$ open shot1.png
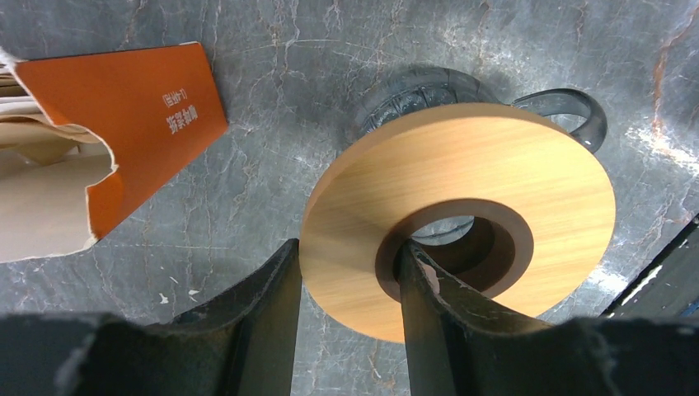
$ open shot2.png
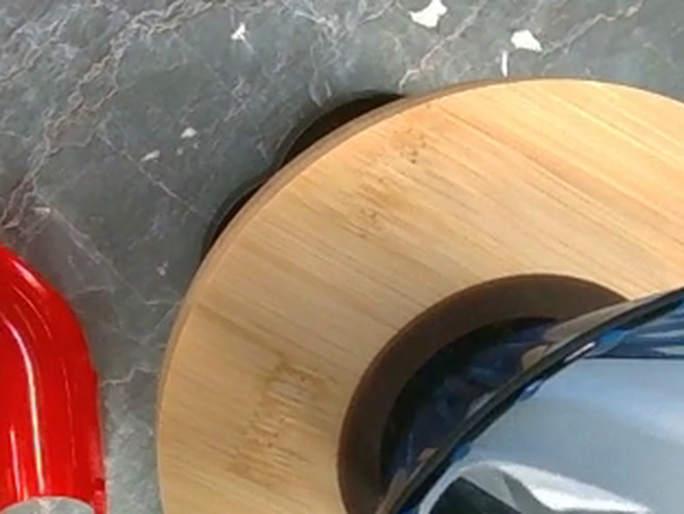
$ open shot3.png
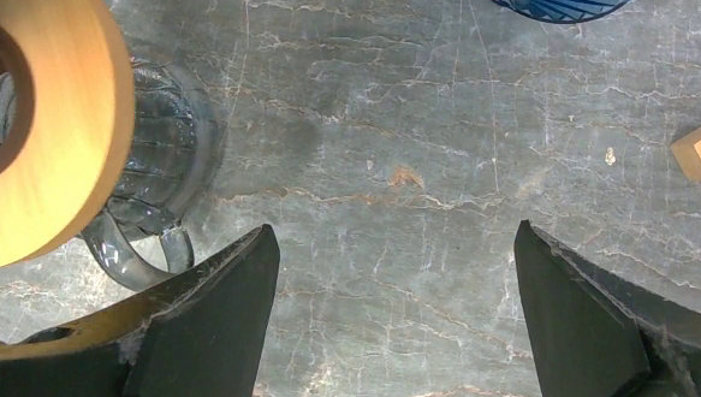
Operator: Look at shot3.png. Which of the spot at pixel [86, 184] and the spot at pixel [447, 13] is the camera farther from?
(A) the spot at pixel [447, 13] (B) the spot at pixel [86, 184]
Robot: (A)
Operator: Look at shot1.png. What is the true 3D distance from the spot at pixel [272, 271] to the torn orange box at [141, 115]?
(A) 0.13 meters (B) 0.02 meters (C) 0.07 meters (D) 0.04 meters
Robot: (C)
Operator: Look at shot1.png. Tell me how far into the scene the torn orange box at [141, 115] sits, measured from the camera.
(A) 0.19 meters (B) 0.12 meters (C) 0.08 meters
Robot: (B)
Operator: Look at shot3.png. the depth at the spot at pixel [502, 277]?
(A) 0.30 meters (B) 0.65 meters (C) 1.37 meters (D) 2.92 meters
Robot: (A)
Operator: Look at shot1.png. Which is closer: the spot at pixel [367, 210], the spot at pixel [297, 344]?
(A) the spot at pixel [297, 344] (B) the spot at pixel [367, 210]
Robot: (B)
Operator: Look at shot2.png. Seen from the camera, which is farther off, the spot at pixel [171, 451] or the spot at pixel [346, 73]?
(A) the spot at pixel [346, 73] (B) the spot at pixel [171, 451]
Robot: (A)
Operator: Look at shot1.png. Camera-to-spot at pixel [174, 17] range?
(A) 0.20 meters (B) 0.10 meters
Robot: (A)
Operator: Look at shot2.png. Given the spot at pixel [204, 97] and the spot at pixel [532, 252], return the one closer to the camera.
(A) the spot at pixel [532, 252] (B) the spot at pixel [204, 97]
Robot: (A)
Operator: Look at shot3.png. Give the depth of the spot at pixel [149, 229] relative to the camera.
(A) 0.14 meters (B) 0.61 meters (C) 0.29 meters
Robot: (C)
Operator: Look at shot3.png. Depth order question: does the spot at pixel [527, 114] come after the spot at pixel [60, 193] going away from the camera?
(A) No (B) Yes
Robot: (B)
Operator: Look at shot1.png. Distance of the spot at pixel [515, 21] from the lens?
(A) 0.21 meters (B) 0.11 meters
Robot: (A)
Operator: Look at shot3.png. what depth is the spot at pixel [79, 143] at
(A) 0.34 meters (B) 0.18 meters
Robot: (B)
